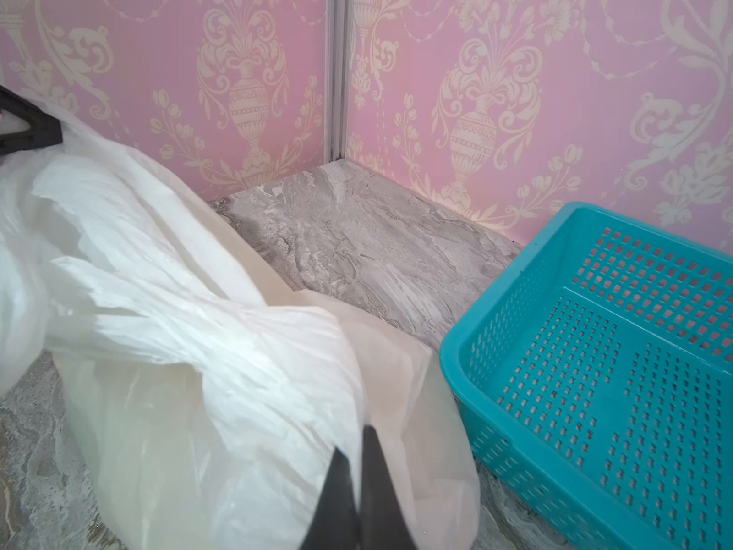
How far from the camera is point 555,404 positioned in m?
0.309

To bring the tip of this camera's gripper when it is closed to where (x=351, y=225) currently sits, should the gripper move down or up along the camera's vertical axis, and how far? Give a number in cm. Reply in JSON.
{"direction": "up", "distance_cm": 12.6}

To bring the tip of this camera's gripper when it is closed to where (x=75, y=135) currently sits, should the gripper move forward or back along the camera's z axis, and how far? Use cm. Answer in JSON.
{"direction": "forward", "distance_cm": 10.2}

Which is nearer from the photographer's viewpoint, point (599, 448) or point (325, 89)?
point (599, 448)

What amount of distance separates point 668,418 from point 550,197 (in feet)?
0.975

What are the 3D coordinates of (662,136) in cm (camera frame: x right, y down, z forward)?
(35.2, -15.5, 37.6)

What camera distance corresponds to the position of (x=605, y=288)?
0.408 metres

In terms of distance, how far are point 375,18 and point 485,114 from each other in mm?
275

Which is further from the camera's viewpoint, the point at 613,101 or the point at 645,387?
the point at 613,101

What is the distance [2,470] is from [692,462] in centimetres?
56.1

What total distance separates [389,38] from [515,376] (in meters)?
0.567

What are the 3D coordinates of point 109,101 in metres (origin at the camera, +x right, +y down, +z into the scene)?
(-0.360, -0.227, 0.416)

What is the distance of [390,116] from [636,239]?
1.487 feet

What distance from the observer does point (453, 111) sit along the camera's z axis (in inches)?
20.95

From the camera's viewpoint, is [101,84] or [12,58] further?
[101,84]

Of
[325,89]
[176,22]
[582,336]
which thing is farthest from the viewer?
[325,89]

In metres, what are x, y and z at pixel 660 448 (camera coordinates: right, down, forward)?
(0.264, 0.146, 0.289)

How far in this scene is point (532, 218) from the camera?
0.515 m

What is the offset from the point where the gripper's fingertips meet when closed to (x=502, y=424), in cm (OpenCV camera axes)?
(8.1, 3.1, 8.4)

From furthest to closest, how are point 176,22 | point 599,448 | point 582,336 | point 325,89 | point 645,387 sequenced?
point 325,89 > point 176,22 > point 582,336 > point 645,387 > point 599,448

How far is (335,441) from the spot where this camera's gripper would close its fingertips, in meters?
0.006

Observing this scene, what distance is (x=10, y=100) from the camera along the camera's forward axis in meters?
0.171

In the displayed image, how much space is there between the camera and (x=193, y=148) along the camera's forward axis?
1.719 ft

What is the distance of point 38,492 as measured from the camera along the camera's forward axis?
0.217 meters

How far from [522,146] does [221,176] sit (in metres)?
0.534

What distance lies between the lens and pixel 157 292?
0.400 feet

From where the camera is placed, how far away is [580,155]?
0.437 metres
